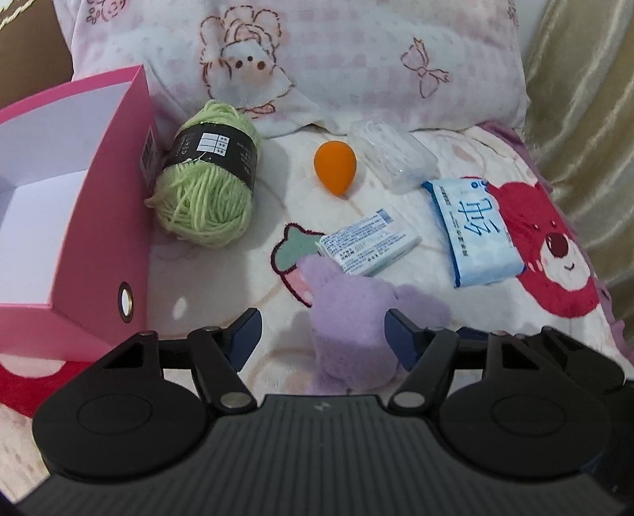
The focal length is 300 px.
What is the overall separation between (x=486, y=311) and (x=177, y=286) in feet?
0.777

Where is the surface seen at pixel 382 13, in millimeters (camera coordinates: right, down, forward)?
(65, -242, 229)

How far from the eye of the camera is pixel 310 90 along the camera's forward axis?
0.818ft

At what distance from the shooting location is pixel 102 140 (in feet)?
0.362

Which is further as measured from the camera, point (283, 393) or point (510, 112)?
point (510, 112)

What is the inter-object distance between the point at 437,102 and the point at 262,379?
0.327 m

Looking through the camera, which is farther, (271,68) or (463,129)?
(463,129)

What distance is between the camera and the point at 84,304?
9.3cm

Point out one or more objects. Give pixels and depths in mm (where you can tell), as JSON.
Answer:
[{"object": "blue wipes pack", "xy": [475, 234], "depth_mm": 232}, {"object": "white-blue small packet", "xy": [368, 246], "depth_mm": 221}, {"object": "green yarn ball", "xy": [209, 178], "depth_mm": 162}, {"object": "pink-and-white pillow", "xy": [317, 59], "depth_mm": 238}, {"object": "beige curtain", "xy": [586, 118]}, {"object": "orange egg-shaped sponge", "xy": [335, 167], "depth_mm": 234}]

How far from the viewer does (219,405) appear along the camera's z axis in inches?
2.31

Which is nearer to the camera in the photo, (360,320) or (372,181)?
(360,320)

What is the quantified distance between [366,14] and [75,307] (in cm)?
32.9

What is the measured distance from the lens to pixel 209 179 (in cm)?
16.2

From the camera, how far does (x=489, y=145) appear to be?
13.34 inches

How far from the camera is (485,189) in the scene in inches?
9.87

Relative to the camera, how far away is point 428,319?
0.192 m

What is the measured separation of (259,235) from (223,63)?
155 millimetres

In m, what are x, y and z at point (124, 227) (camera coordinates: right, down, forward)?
(-0.114, -0.012, 0.145)
